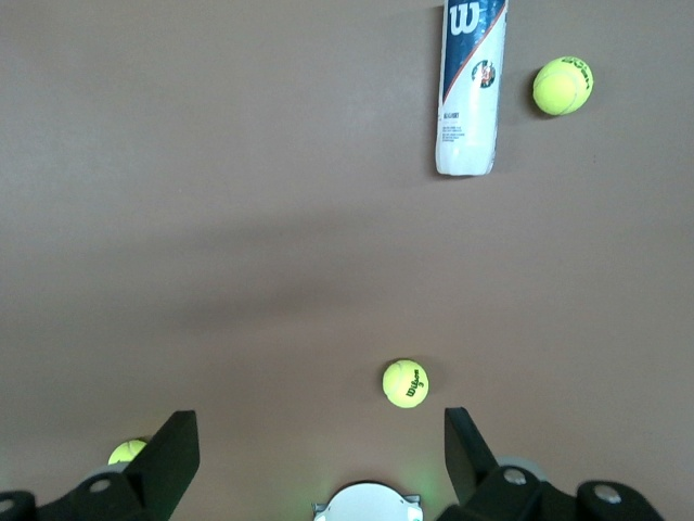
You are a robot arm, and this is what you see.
At what distance from the camera does the tennis can seen at (471,87) appear (inches)? Number only. -> 19.1
What is the direct line distance between the tennis can seen at (471,87) and the point at (183,448) (inches)? Number only. -> 18.9
What's the camera's distance to the point at (183,448) (inches)? Number only. -> 5.4
Report the depth value at the point at (556,442). Use inches. Number only. -> 27.0
is the point at (412,16) more distant from the lens than the point at (91,257)
Write 1 for yes and 0 for no. -> 0
